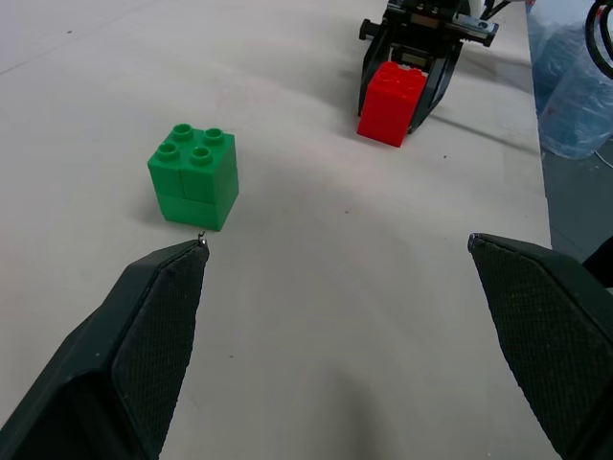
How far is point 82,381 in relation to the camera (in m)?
0.054

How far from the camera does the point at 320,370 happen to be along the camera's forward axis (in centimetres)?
14.6

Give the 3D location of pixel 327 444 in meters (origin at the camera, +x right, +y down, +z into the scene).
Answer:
(0.007, 0.074, 0.130)

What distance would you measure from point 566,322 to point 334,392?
95 millimetres

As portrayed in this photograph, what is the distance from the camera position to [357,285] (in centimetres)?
17.4

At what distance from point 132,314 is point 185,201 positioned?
117mm

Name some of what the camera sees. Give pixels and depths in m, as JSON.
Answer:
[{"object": "green cube", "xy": [194, 176], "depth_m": 0.162}]

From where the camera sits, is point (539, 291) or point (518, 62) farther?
point (518, 62)

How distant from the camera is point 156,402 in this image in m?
0.068

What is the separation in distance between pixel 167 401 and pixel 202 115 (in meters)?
0.215

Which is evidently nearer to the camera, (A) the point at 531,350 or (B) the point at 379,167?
(A) the point at 531,350

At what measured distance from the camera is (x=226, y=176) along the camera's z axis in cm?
17.7

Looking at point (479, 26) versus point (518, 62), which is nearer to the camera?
point (479, 26)

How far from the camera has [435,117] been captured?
0.281 meters

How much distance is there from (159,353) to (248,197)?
144mm

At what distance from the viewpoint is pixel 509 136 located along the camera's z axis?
10.77 inches

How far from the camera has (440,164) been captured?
9.59 inches

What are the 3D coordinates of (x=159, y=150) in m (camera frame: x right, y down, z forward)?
(-0.063, -0.035, 0.162)
